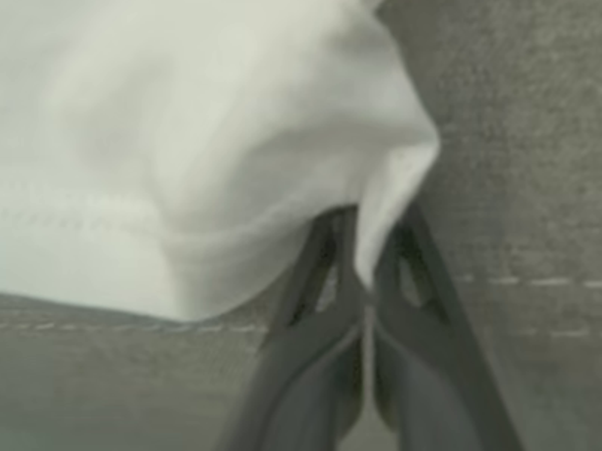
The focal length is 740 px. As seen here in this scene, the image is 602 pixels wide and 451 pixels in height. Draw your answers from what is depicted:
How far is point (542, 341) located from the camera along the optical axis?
0.088 metres

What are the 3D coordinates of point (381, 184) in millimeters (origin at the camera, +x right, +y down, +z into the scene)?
(10, -5, 86)

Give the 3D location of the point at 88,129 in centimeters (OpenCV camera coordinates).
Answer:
(-2.8, -1.3, 9.9)

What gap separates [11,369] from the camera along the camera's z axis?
5.87 inches

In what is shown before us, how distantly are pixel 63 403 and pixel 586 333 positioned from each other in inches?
4.00

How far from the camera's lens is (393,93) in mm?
82

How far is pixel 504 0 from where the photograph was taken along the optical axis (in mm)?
80

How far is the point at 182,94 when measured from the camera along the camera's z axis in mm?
91

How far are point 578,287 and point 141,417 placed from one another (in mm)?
85

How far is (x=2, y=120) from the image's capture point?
0.355ft

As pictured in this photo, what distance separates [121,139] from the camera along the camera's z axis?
98mm

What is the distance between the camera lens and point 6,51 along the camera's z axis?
0.341 ft

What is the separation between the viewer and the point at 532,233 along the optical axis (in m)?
0.084

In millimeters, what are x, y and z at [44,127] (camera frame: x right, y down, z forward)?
(-36, -14, 104)
